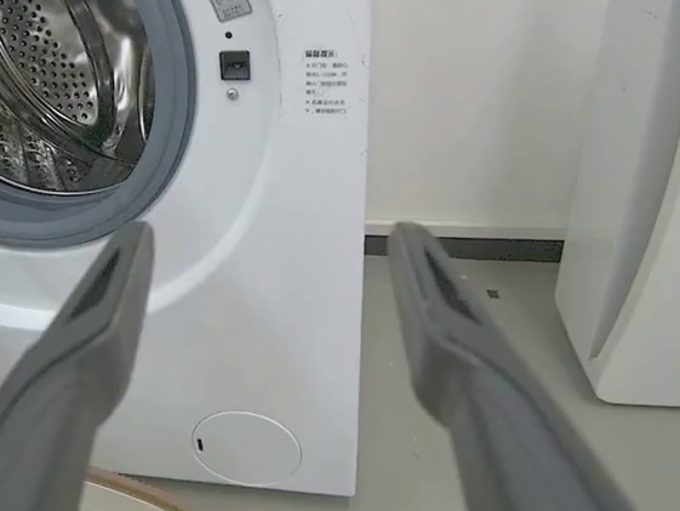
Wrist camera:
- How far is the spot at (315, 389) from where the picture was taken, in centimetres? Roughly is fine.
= 57
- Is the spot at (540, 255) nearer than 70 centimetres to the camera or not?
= No
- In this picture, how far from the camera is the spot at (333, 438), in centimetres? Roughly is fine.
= 60
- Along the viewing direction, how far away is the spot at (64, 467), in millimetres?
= 69
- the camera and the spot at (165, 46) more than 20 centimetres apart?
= Yes
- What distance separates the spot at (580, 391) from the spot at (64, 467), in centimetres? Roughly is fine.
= 85
